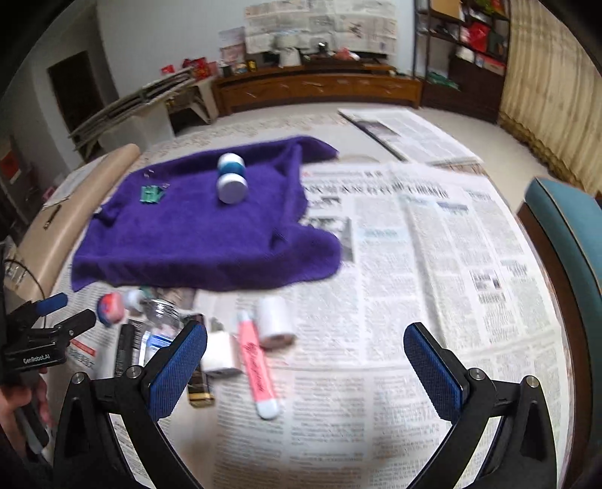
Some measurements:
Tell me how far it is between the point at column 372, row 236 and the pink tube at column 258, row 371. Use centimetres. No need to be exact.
17 centimetres.

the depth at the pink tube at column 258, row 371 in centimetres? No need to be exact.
15 centimetres.

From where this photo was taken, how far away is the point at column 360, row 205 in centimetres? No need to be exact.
26 centimetres.

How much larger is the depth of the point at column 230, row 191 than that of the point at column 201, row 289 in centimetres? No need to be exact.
5 centimetres.

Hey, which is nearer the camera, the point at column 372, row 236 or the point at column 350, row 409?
The point at column 350, row 409.

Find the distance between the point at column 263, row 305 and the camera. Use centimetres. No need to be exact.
17 centimetres.

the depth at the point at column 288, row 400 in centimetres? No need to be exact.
15 centimetres.

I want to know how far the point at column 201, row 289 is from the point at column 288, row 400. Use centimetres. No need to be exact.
13 centimetres.

